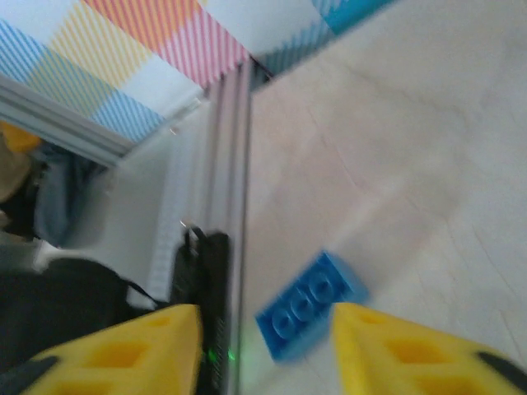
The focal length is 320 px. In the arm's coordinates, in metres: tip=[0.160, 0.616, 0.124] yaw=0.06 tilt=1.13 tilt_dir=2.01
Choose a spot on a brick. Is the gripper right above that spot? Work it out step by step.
Brick: pixel (317, 300)
Where the gripper would land: (394, 349)
Gap right in the image ≈ -0.031 m
Gap up in the image ≈ 0.026 m
Image right, in the arm's axes = (cos(yaw), sin(yaw)) = (cos(0.06), sin(0.06)) = (0.998, 0.060)
Image up, in the arm's axes = (-sin(yaw), cos(yaw)) = (-0.060, 0.998)
Move = gap right × image right + gap up × image up = -0.031 × (0.998, 0.060) + 0.026 × (-0.060, 0.998) = (-0.032, 0.024) m
Goal = tip + move = (0.160, 0.616) + (-0.032, 0.024) = (0.128, 0.640) m
Length of the move = √((-0.032)² + 0.024²) = 0.040 m
Lined up (within 0.02 m)? 0.040 ≥ 0.02, so no
